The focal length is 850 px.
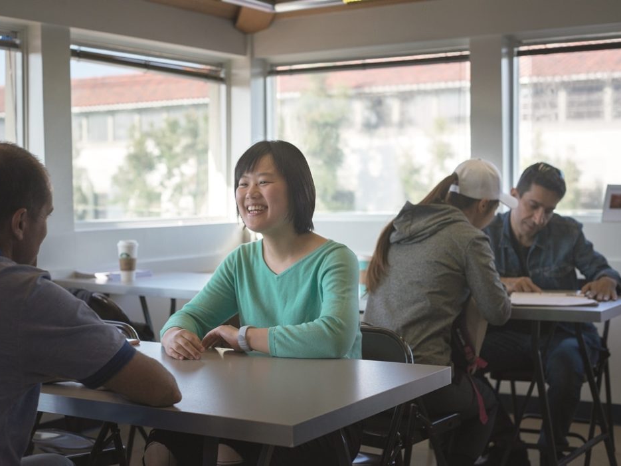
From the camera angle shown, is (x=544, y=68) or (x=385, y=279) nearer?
(x=385, y=279)

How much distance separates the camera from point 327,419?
1441mm

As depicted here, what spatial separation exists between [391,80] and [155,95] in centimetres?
151

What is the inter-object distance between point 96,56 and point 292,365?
3.38m

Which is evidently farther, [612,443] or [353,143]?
[353,143]

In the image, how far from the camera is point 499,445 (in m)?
3.64

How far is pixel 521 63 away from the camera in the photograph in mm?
5009

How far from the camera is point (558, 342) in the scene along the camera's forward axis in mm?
3789

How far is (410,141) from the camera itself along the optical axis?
5448mm

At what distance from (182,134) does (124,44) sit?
80 cm

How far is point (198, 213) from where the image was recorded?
569cm

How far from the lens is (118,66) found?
16.4ft

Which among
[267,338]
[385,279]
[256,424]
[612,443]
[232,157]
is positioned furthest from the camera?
[232,157]

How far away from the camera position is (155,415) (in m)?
1.52

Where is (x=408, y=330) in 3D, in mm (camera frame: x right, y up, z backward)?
(340, -338, -2947)

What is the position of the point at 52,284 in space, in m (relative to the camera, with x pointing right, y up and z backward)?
(-0.44, -0.09, -1.45)

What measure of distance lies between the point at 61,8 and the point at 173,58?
104cm

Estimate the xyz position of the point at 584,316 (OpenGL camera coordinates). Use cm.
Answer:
(102, -31, -315)

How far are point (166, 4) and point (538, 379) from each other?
3.12m

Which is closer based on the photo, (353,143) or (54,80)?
(54,80)

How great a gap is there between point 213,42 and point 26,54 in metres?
1.32

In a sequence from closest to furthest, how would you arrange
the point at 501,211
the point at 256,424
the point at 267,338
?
the point at 256,424
the point at 267,338
the point at 501,211

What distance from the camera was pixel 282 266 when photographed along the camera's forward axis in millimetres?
2291
